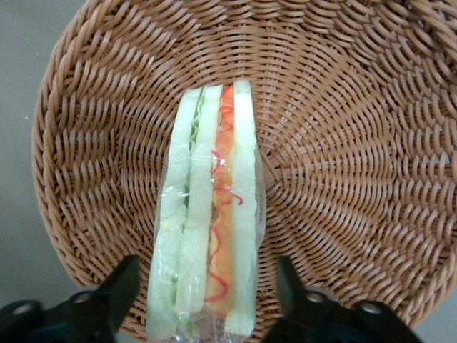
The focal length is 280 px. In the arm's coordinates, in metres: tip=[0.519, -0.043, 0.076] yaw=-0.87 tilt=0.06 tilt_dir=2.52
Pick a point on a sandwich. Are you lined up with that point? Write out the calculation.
Sandwich: at (211, 215)
Where the gripper would land: (209, 263)
Offset right in the image ≈ 0.004 m
Offset up in the image ≈ 0.037 m
Image right, in the arm's axes = (cos(yaw), sin(yaw)) = (cos(-0.87), sin(-0.87)) = (0.645, -0.764)
Image up, in the arm's axes = (-sin(yaw), cos(yaw)) = (0.764, 0.645)
Move = offset right * image right + offset up * image up = 0.004 * (0.645, -0.764) + 0.037 * (0.764, 0.645) = (0.031, 0.021) m
New position = tip + move = (0.519, -0.043) + (0.031, 0.021) = (0.550, -0.022) m
Distance to move = sqrt(0.031^2 + 0.021^2) = 0.037 m
Lined up (within 0.02 m)? 0.037 >= 0.02, so no
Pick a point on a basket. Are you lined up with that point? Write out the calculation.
Basket: at (343, 143)
Where the gripper would land: (209, 263)
Offset right in the image ≈ 0.093 m
Offset up in the image ≈ 0.067 m
Image right, in the arm's axes = (cos(yaw), sin(yaw)) = (cos(-0.87), sin(-0.87)) = (0.645, -0.764)
Image up, in the arm's axes = (-sin(yaw), cos(yaw)) = (0.764, 0.645)
Move = offset right * image right + offset up * image up = 0.093 * (0.645, -0.764) + 0.067 * (0.764, 0.645) = (0.111, -0.028) m
New position = tip + move = (0.519, -0.043) + (0.111, -0.028) = (0.630, -0.071) m
Distance to move = sqrt(0.111^2 + (-0.028)^2) = 0.114 m
Lined up (within 0.02 m)? 0.114 >= 0.02, so no
